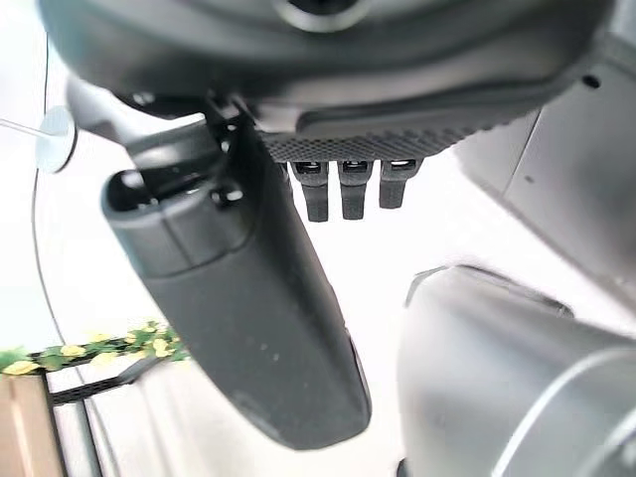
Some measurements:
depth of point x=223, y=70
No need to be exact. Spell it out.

Five centimetres.

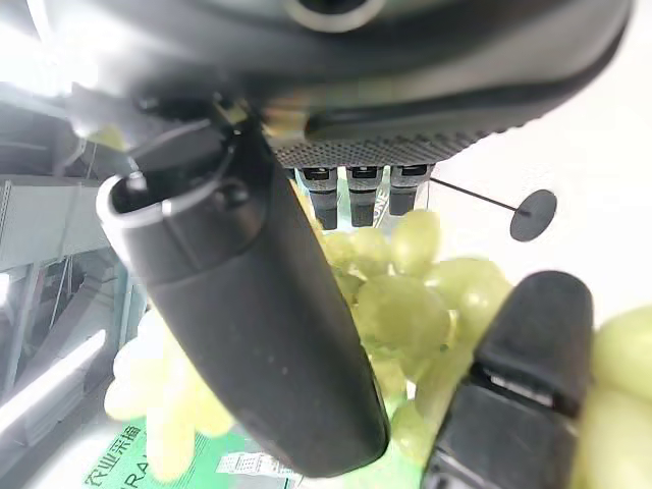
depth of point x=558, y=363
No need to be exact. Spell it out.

Seven centimetres.

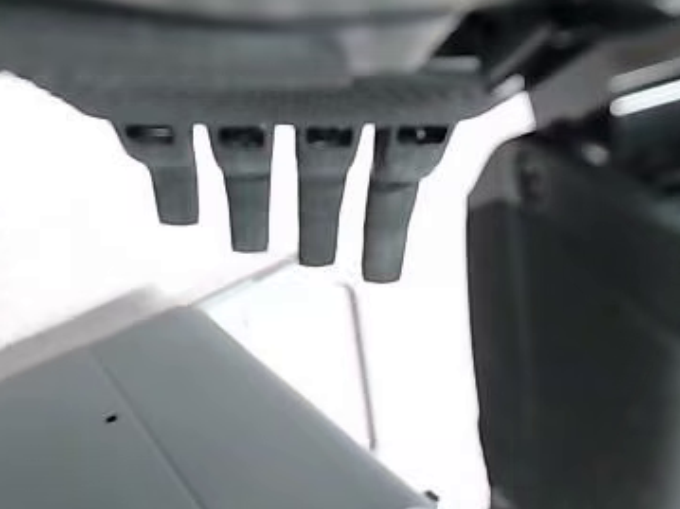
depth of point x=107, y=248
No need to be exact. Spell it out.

Fifty-nine centimetres.

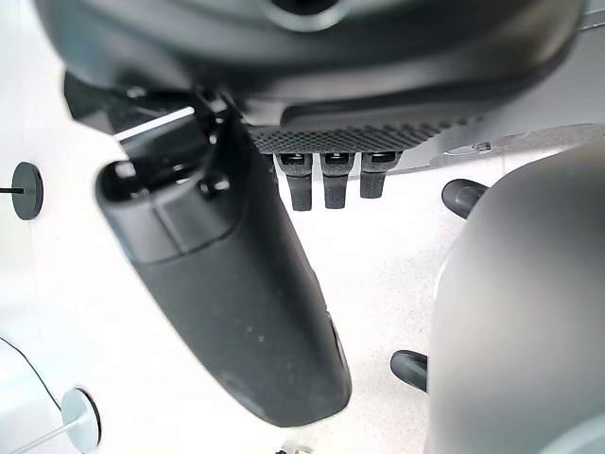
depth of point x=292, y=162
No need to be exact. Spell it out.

Fourteen centimetres.

